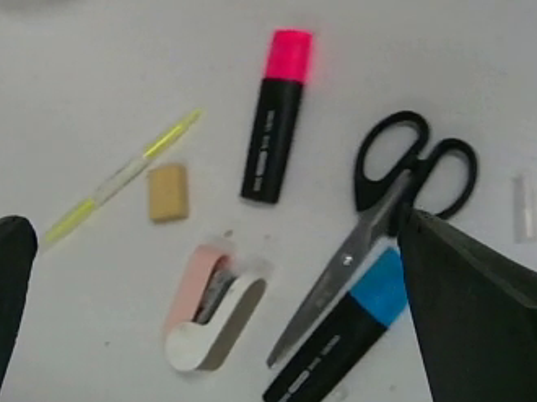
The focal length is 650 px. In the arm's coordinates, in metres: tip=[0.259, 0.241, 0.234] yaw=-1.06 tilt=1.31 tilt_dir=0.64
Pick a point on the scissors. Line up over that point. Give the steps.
Scissors: at (384, 201)
Spot straight below the gripper: (395, 327)
Offset right in the image ≈ 0.001 m
Offset up in the image ≈ 0.065 m
Image right, in the arm's axes = (cos(yaw), sin(yaw)) = (cos(-1.06), sin(-1.06)) = (0.489, -0.872)
Image up, in the arm's axes = (-sin(yaw), cos(yaw)) = (0.872, 0.489)
Move = offset right * image right + offset up * image up = 0.001 * (0.489, -0.872) + 0.065 * (0.872, 0.489) = (0.057, 0.031) m
New position = tip + move = (0.259, 0.241) + (0.057, 0.031) = (0.316, 0.272) m
Distance to move = sqrt(0.057^2 + 0.031^2) = 0.065 m
Lined up to begin with (within 0.02 m)? 0.065 >= 0.02, so no
